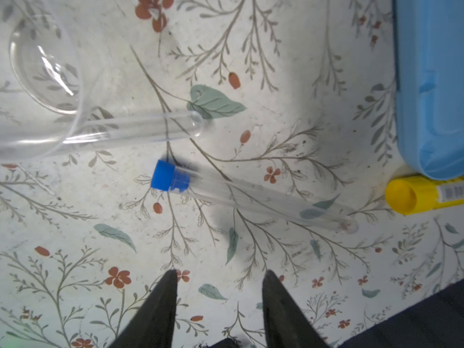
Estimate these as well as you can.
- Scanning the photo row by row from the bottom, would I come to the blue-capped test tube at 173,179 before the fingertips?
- No.
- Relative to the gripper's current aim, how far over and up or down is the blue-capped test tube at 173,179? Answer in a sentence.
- In the plane normal to the approach direction, the tool must move to align with the blue-capped test tube by 0.026 m to the left and 0.031 m up.
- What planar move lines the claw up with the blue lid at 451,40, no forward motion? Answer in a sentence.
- In the plane normal to the approach direction, the tool must move to align with the blue lid at 451,40 by 0.137 m to the right and 0.099 m up.
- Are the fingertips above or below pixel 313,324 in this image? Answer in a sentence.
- In the image, the fingertips are above pixel 313,324.
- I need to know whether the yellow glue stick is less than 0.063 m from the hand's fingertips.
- No.
